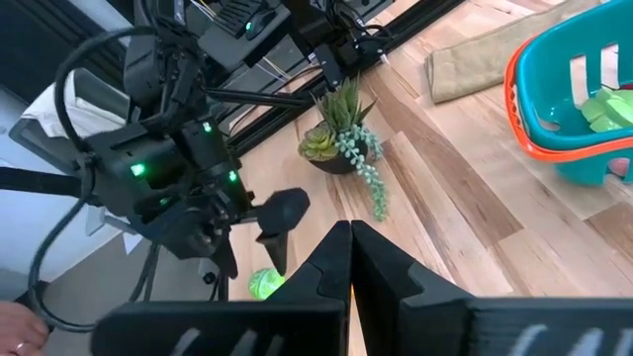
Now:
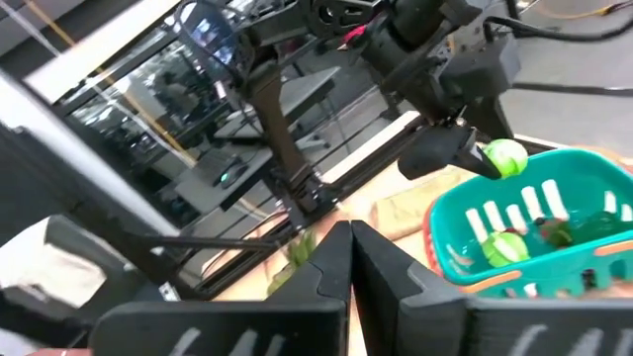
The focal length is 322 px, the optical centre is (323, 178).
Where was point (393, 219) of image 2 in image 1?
[454, 73]
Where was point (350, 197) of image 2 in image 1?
[399, 48]
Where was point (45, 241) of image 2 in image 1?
[76, 95]
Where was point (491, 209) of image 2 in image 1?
[607, 57]
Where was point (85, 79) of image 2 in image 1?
out of view
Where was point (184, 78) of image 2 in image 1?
out of view
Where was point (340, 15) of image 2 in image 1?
out of view
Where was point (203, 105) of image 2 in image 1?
out of view
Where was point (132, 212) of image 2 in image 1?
hidden
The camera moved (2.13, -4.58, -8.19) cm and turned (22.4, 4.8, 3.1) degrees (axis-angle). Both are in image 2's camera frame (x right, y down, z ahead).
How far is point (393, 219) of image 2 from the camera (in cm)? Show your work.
Same point in image 1: (454, 73)
Lens distortion: small
Without the rotation = (454, 73) rotated by (-22.4, -4.8, -3.1) degrees = (416, 198)
Disparity in x = 416 − 393 = 23 px
Pixels from centre = 416 − 323 = 93 px
Depth = (focal length × move right − pixels from centre × move ahead) / disparity = (322 × 2.13 − 93 × (-8.19)) / 23 = (685.86 − (-761.67)) / 23 = 1447.53 / 23 = 62.9 cm
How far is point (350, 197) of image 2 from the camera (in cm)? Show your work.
Same point in image 1: (399, 48)
Lens distortion: small
Without the rotation = (399, 48) rotated by (-22.4, -4.8, -3.1) degrees = (363, 178)
Disparity in y = 178 − 197 = -19 px
Pixels from centre = 178 − 178 = 0 px
Depth = (focal length × move down − pixels from centre × move ahead) / disparity = (322 × (-4.58) − 0 × (-8.19)) / (-19) = (-1474.76 − 0) / (-19) = -1474.76 / (-19) = 77.6 cm
